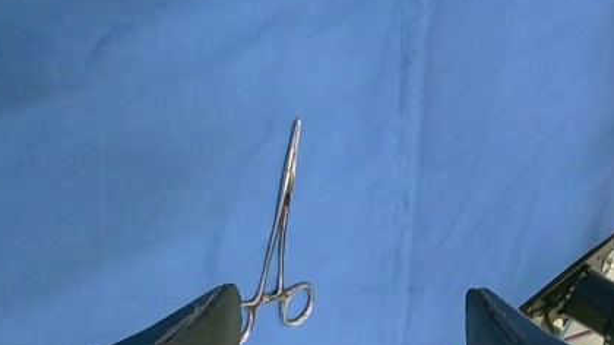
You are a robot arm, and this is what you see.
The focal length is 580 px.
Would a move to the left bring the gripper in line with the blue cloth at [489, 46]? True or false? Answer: False
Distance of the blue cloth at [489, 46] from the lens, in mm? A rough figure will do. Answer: About 349 mm
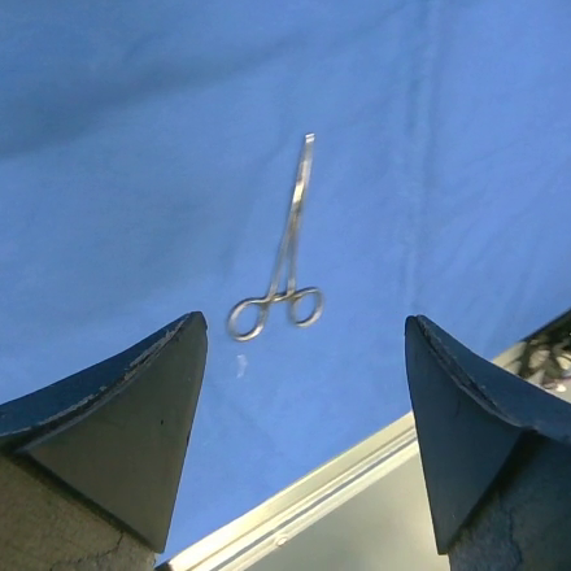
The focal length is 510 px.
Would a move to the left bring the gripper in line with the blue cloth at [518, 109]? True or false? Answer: False
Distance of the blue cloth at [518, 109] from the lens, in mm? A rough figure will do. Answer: About 357 mm
